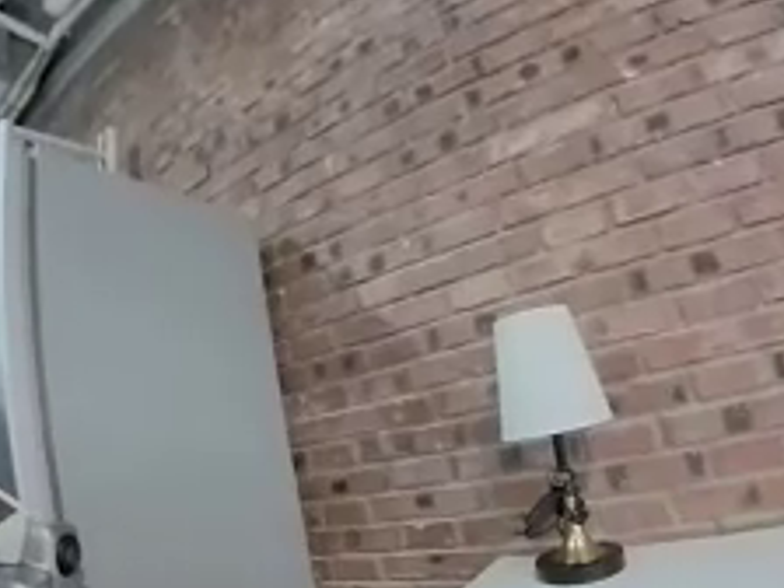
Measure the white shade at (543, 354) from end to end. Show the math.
Actual span: about 17.7 cm
Opposite edges: (535, 308), (558, 432)
Span in pixels = sqrt((558 - 535)^2 + (432 - 308)^2) = 126 px
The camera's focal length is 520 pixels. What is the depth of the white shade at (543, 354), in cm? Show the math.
Distance = focal length * actual span / span in pixels = 520 * 17.7 / 126 = 73.0 cm
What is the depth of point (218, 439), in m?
0.921
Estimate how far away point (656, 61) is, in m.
0.748
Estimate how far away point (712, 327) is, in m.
0.716
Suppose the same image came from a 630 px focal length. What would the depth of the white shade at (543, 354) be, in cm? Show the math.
Distance = focal length * actual span / span in pixels = 630 * 17.7 / 126 = 88.5 cm
